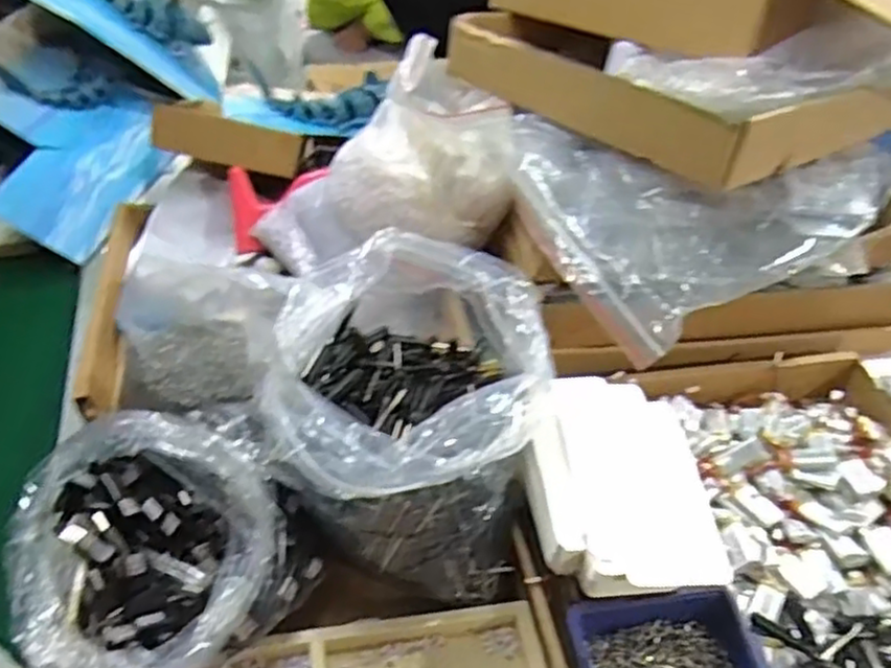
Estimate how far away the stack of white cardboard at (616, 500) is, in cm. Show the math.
Edges: (598, 378), (598, 598)
Actual size ≈ 16.2 cm
Size in the image = 598 − 378 = 220 px
Focal length ≈ 730 px
Depth = focal length × actual size / size in the image = 730 × 16.2 / 220 = 53.8 cm
